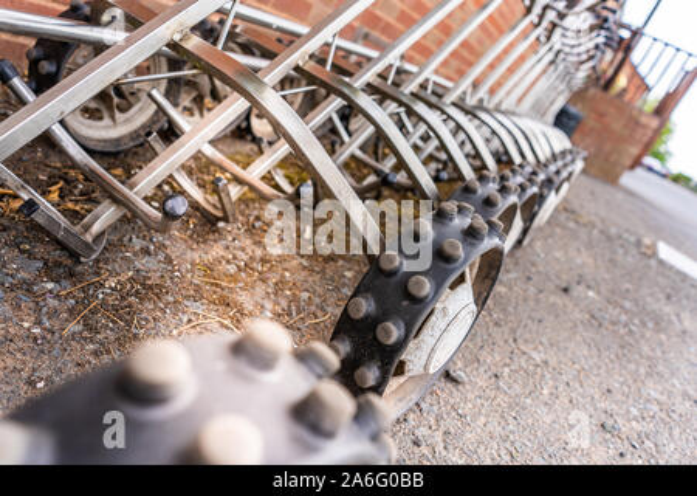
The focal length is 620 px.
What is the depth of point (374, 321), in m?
0.759
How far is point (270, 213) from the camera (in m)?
1.470
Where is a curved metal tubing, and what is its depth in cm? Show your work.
Pixel: (377, 123)
Edges: (313, 62), (439, 196)
Span in pixels = sqrt((439 - 313)^2 + (196 - 62)^2) = 184 px
Real span: about 30.8 cm
Depth = focal length * real span / span in pixels = 620 * 30.8 / 184 = 103.8 cm
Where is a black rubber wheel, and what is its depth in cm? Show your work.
Pixel: (418, 307)
Edges: (355, 392), (482, 219)
Span in pixels = sqrt((482 - 355)^2 + (392 - 219)^2) = 215 px
Real span: about 26.9 cm
Depth = focal length * real span / span in pixels = 620 * 26.9 / 215 = 77.6 cm
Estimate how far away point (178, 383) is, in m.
0.421
